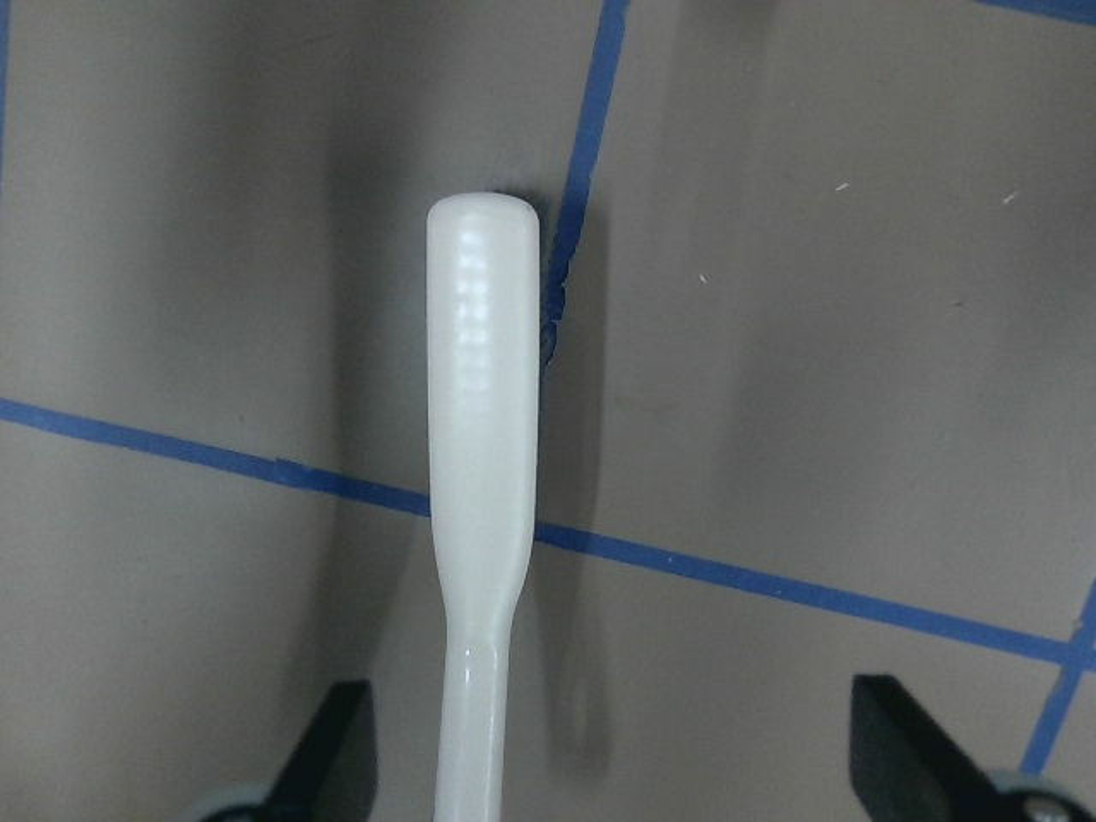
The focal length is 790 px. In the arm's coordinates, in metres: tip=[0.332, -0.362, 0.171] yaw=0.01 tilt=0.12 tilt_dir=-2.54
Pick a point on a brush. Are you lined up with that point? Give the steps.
Brush: pixel (480, 427)
Where the gripper would land: (622, 484)
Gap right in the picture: about -0.047 m
Gap up in the picture: about 0.035 m
Picture right, in the arm's axes = (cos(yaw), sin(yaw)) = (cos(0.01), sin(0.01)) = (1.000, 0.010)
Picture up, in the arm's axes = (-sin(yaw), cos(yaw)) = (-0.010, 1.000)
Move = gap right * picture right + gap up * picture up = -0.047 * (1.000, 0.010) + 0.035 * (-0.010, 1.000) = (-0.047, 0.035) m
Target = tip + move = (0.332, -0.362) + (-0.047, 0.035) = (0.285, -0.327) m
Distance to move = sqrt((-0.047)^2 + 0.035^2) = 0.059 m
Lined up (within 0.02 m)? 0.059 >= 0.02, so no
